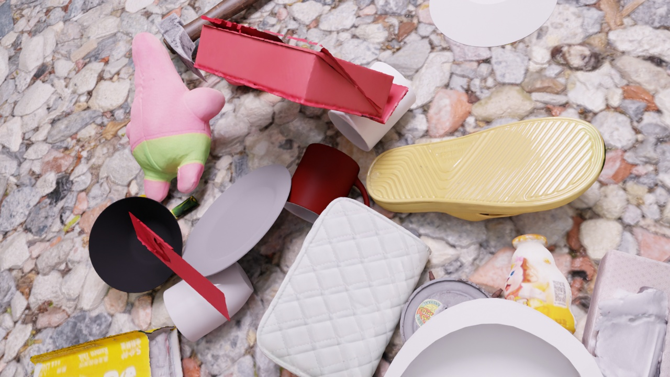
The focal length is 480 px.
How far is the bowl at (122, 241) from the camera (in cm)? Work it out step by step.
Endpoints: (135, 196), (135, 293)
Real span ≈ 12.9 cm
Span in pixels = 293 - 196 = 97 px
Depth = focal length · real span / span in pixels = 480 · 12.9 / 97 = 63.8 cm
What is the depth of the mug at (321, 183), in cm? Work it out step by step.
Endpoints: (284, 205), (369, 204)
Real span ≈ 10.7 cm
Span in pixels = √((369 - 284)² + (205 - 204)²) = 85 px
Depth = focal length · real span / span in pixels = 480 · 10.7 / 85 = 60.4 cm
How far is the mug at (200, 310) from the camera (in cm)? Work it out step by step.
Endpoints: (172, 322), (247, 276)
Real span ≈ 11.0 cm
Span in pixels = √((247 - 172)² + (322 - 276)²) = 88 px
Depth = focal length · real span / span in pixels = 480 · 11.0 / 88 = 60.0 cm
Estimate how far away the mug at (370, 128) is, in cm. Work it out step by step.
Endpoints: (402, 74), (344, 135)
Real span ≈ 11.2 cm
Span in pixels = √((402 - 344)² + (135 - 74)²) = 84 px
Depth = focal length · real span / span in pixels = 480 · 11.2 / 84 = 64.0 cm
